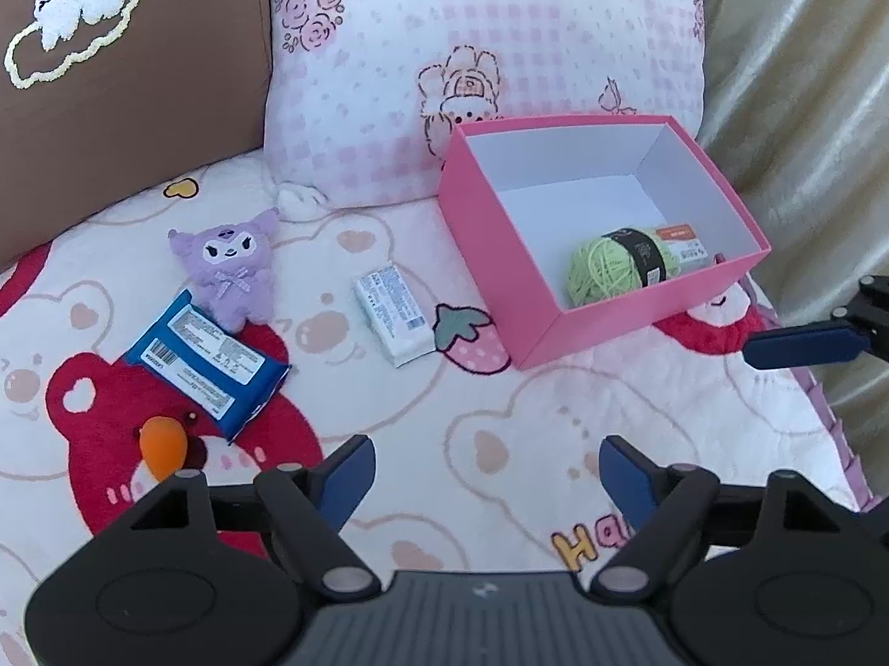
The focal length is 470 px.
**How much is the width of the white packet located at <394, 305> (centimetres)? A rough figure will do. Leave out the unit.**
4

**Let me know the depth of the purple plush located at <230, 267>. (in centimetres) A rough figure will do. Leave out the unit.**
36

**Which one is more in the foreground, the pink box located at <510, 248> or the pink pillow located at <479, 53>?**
pink box

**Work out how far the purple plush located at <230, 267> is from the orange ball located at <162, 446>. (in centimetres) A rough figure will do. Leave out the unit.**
16

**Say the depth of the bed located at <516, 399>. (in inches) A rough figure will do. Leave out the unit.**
16

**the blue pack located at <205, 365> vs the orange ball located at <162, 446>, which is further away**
blue pack

